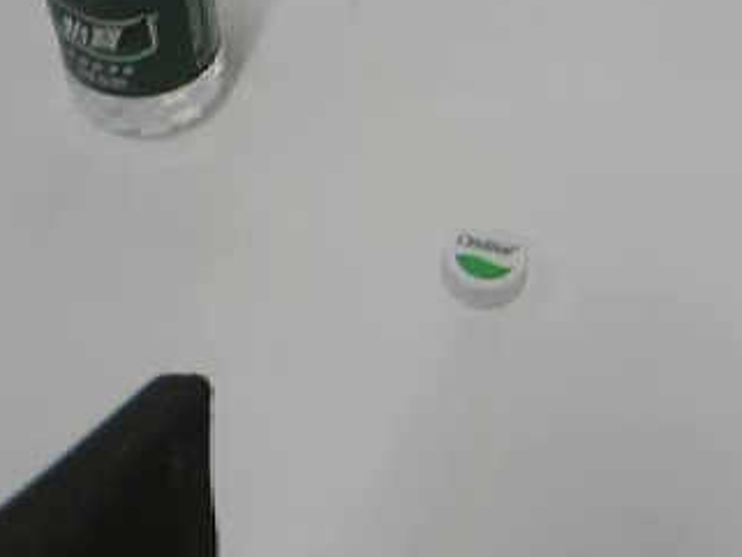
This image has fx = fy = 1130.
Not the length, the width: how wide is the white cap seen at <488, 264> in inches? Just the number. Answer: 1.2
What is the depth value of the white cap seen at <488, 264> in inches? Just the number. Answer: 16.5
